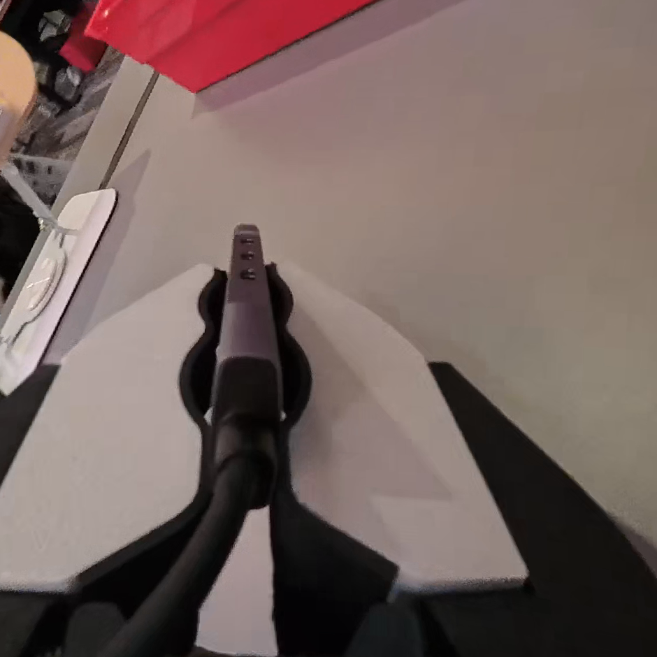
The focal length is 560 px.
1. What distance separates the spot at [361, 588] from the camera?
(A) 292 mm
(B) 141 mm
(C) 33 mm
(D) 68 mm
(D) 68 mm
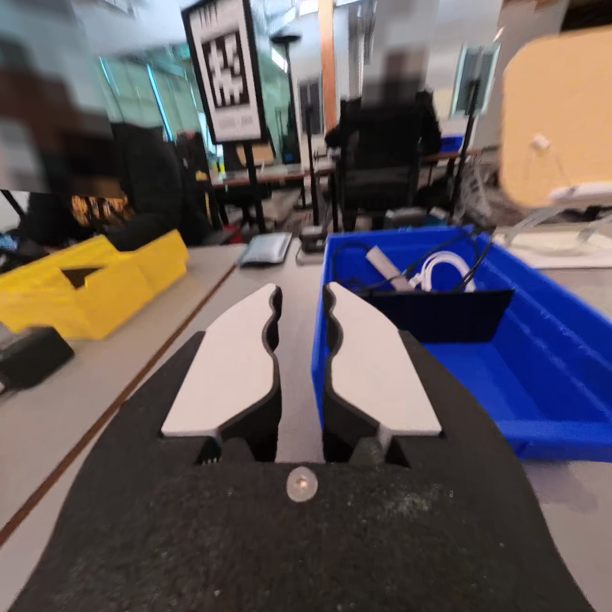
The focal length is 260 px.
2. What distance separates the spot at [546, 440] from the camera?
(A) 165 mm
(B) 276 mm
(A) 165 mm
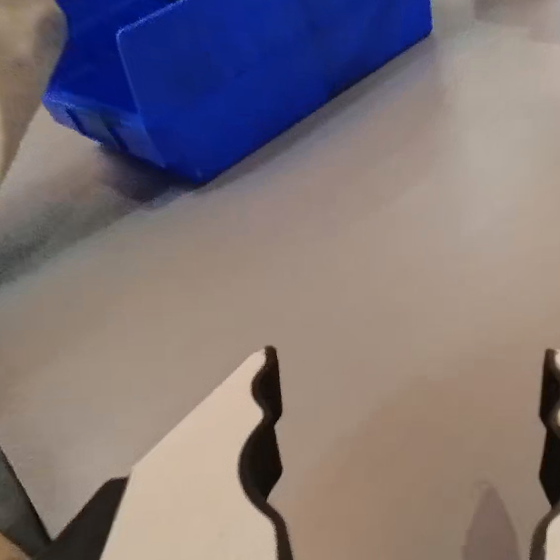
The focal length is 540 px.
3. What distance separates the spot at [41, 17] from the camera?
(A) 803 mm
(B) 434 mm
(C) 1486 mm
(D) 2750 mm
(B) 434 mm
